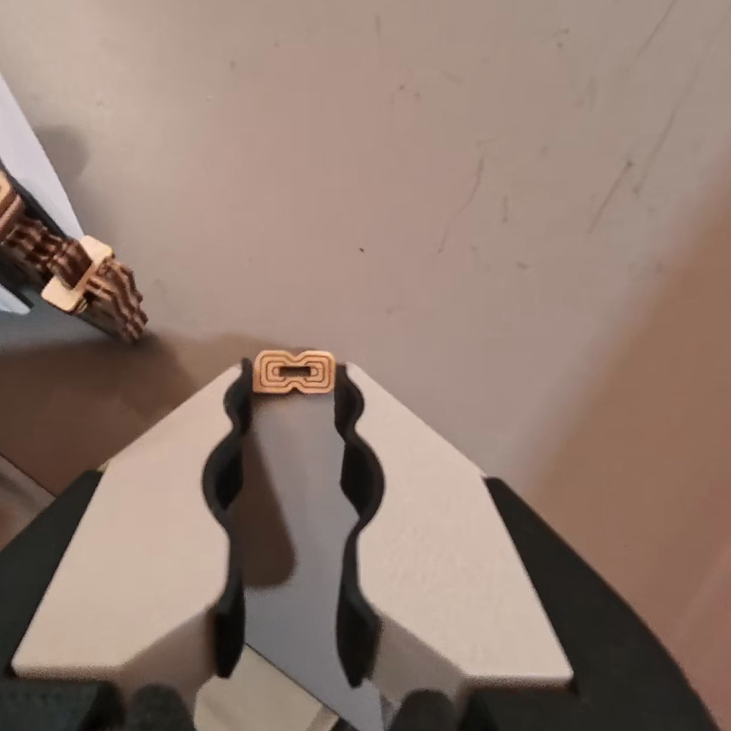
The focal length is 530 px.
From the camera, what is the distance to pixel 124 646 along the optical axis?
0.193ft

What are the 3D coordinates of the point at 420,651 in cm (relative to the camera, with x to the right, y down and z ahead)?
(0.7, 3.6, 6.5)

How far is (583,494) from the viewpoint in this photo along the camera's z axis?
163 mm

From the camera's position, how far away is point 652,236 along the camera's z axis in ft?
0.59

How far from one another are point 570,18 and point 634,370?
0.369 feet

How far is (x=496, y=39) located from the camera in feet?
0.60

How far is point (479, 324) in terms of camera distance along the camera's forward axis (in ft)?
0.55

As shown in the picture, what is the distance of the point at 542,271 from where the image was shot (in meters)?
0.17

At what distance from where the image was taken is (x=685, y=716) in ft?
0.20

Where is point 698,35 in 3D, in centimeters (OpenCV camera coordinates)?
(10.2, -10.2, 19.4)

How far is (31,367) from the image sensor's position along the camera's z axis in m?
0.14

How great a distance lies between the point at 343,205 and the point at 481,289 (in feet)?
0.16

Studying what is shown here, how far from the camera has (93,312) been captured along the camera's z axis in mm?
132

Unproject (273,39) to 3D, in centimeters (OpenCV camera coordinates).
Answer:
(-3.0, -10.0, 17.4)
